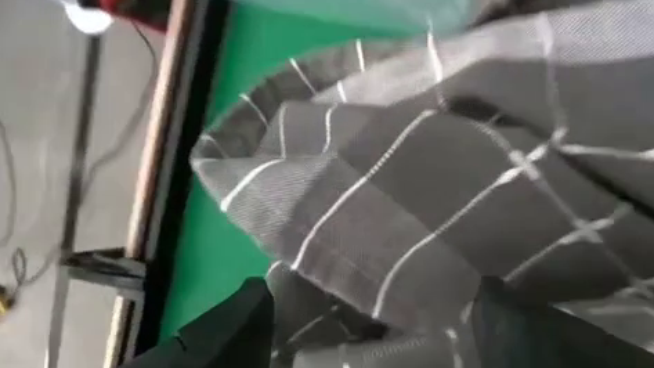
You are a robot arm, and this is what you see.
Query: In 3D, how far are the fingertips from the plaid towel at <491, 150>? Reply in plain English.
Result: Roughly 6.0cm.
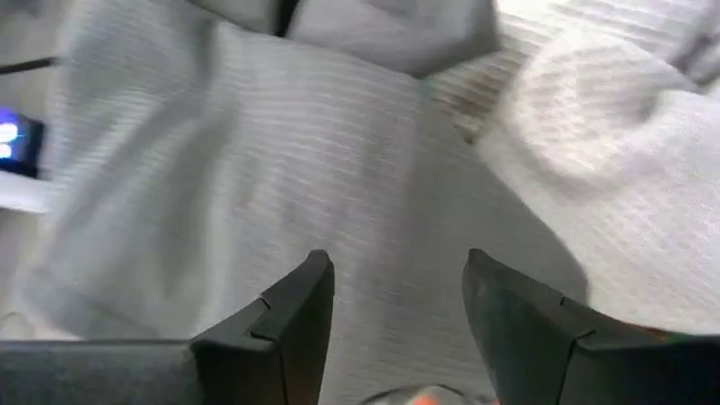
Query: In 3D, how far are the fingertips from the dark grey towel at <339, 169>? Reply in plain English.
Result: Roughly 4.9cm.
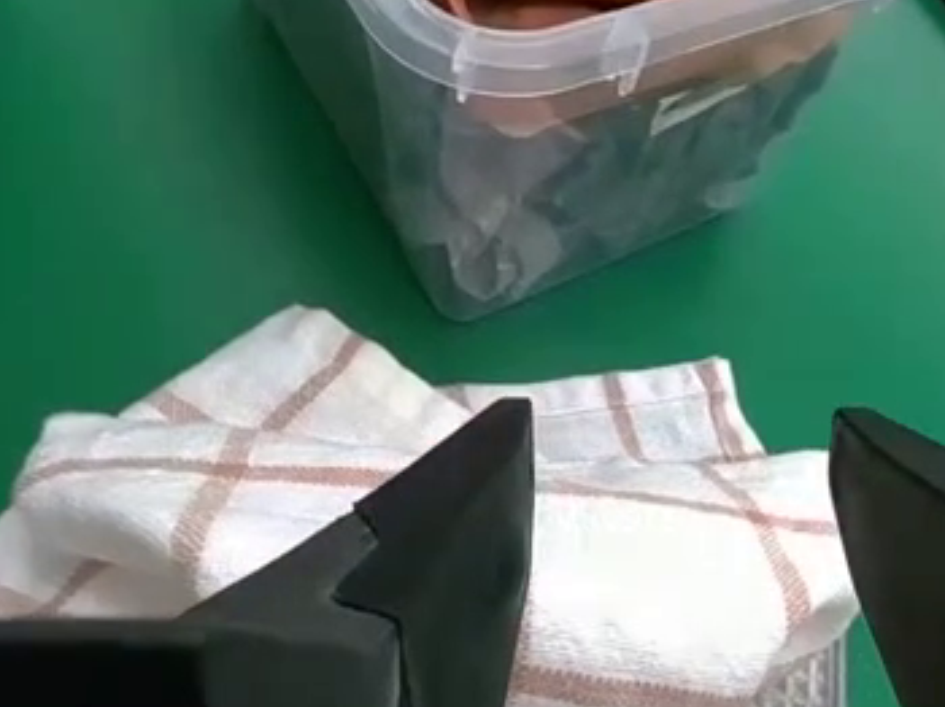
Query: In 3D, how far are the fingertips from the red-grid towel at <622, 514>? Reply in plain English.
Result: Roughly 10.9cm.
